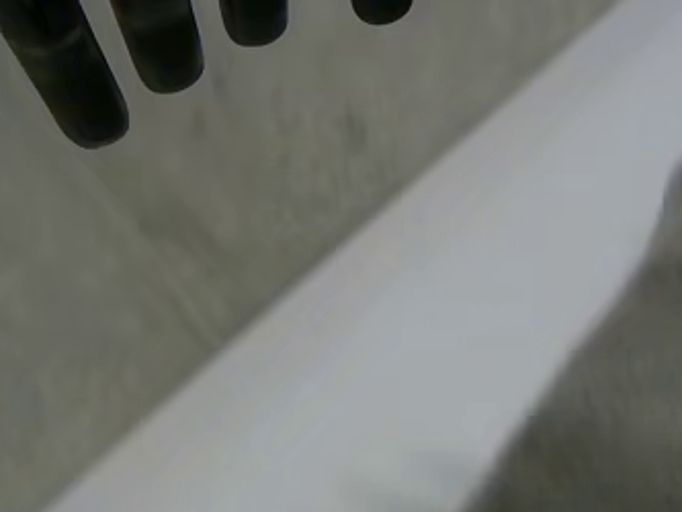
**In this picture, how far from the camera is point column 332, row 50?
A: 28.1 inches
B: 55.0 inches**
A: 28.1 inches

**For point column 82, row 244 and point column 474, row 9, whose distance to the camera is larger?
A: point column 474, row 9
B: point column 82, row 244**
A: point column 474, row 9

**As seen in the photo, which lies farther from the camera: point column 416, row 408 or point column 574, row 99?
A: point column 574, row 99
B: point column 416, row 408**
A: point column 574, row 99

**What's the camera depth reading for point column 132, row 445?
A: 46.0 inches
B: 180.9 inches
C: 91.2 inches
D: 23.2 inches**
D: 23.2 inches

